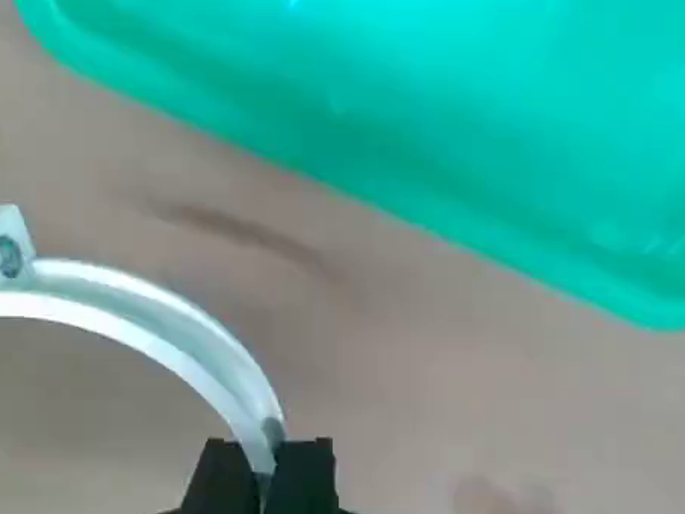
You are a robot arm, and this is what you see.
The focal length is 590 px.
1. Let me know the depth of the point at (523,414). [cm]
Approximately 32.7 cm.
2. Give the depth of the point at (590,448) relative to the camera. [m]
Approximately 0.340 m.
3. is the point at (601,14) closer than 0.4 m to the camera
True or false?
True.
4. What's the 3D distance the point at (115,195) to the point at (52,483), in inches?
Approximately 7.5 in.
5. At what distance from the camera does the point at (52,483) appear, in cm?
Approximately 33.1 cm.
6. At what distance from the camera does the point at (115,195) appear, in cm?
Approximately 26.1 cm.
